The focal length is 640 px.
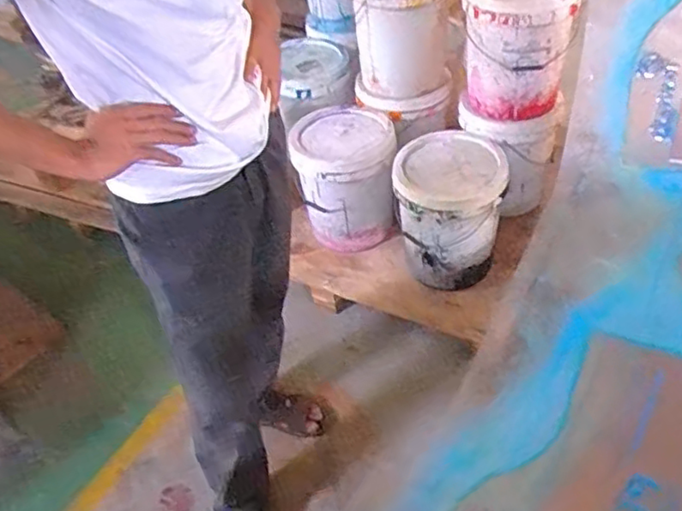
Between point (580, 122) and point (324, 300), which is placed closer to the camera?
point (580, 122)

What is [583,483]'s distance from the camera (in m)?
0.61

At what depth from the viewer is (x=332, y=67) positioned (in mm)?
2145

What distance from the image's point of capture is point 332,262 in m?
1.94

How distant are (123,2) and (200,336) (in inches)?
26.22

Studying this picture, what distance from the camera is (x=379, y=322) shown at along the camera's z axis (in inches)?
74.14

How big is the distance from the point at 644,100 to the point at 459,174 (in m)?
0.81

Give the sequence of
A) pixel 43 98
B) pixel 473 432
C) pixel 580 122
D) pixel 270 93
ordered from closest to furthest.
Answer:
pixel 473 432 < pixel 580 122 < pixel 270 93 < pixel 43 98

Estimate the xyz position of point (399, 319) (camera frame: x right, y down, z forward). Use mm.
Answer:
(171, 187, 1866)

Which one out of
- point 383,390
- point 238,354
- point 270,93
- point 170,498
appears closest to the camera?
point 270,93

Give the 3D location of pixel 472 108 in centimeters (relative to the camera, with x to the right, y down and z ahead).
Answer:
(37.3, -41.8, 179.8)

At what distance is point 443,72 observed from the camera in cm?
189.2

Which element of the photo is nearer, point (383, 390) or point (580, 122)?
point (580, 122)

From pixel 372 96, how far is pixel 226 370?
0.96 m

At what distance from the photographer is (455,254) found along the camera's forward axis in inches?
66.83

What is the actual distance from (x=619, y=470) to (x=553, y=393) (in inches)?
4.09

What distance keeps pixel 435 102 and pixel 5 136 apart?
51.64 inches

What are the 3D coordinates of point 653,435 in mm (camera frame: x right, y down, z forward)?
(318, 183, 635)

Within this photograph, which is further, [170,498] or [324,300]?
[324,300]

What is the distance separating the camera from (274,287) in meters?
1.29

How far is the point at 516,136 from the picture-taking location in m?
1.82

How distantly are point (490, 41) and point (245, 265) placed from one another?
0.89m

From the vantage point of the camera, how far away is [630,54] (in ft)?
2.68
